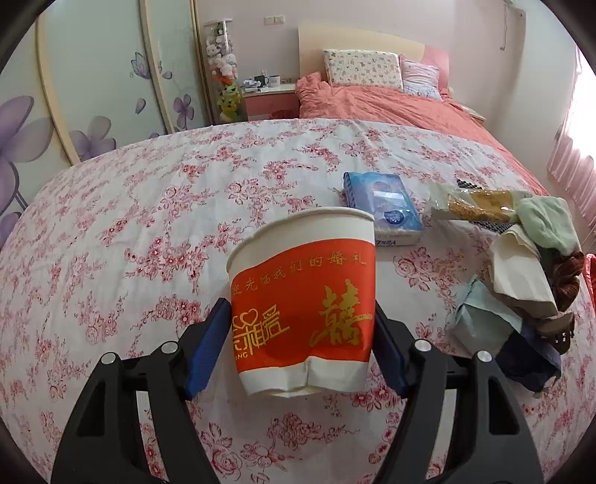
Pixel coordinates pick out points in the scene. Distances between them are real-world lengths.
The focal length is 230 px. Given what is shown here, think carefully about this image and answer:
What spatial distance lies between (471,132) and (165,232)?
170.5 centimetres

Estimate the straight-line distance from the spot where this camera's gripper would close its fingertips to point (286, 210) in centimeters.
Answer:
8.9

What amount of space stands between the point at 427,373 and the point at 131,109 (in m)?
1.421

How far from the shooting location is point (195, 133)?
0.329m

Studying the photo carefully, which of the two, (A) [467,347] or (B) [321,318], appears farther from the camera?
(A) [467,347]

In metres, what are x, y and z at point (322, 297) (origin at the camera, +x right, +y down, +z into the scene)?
(0.010, 0.022, 0.091)

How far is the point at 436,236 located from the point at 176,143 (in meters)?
0.379

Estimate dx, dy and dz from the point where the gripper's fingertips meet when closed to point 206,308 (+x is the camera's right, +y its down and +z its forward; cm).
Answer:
(-5.8, 0.7, 0.7)

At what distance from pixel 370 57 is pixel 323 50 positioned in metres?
0.403

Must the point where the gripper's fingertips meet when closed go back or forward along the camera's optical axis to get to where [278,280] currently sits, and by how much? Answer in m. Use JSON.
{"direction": "back", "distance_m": 0.029}

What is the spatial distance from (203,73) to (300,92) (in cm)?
98.2

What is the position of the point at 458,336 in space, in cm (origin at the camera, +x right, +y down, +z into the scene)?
(10.6, 6.1, 11.4)

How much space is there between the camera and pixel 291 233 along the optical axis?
4.26 inches

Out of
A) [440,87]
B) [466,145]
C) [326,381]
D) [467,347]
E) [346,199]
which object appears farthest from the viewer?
[440,87]

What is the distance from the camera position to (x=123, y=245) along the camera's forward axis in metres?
0.173

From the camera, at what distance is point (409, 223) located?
0.513 ft

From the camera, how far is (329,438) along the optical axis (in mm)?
86

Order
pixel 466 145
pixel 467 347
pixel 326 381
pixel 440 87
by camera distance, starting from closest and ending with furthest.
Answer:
1. pixel 326 381
2. pixel 467 347
3. pixel 466 145
4. pixel 440 87

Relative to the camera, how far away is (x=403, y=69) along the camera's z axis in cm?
143.5

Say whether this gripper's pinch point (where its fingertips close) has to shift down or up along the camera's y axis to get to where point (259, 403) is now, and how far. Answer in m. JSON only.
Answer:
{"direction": "down", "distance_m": 0.051}

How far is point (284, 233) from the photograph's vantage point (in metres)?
0.110

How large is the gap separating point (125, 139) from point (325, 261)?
127.3cm

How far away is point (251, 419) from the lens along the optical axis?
9.3cm

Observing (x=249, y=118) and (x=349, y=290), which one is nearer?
(x=349, y=290)

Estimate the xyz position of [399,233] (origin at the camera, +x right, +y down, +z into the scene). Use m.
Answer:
(0.074, -0.007, 0.155)

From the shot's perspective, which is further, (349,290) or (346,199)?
(346,199)

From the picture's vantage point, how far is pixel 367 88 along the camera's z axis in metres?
1.435
